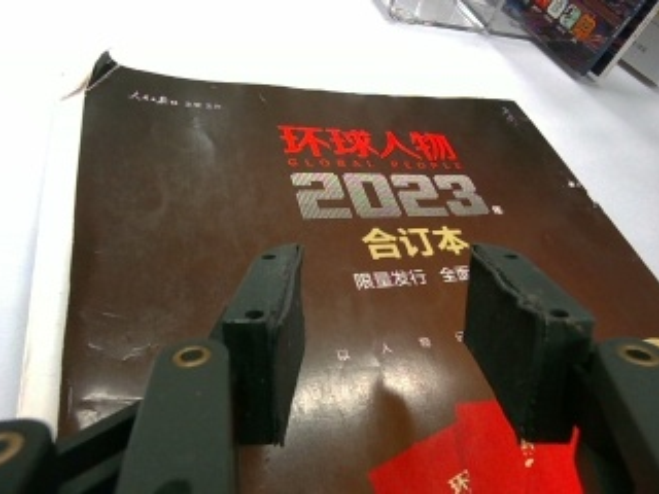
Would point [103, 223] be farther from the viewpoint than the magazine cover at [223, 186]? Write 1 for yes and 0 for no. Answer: 0
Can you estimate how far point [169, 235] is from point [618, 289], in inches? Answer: 6.7 in
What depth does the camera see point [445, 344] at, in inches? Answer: 5.4 in
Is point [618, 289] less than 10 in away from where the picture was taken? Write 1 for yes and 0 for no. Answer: 1
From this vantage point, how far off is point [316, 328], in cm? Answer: 13.0 cm
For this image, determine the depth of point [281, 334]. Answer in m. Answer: 0.073 m
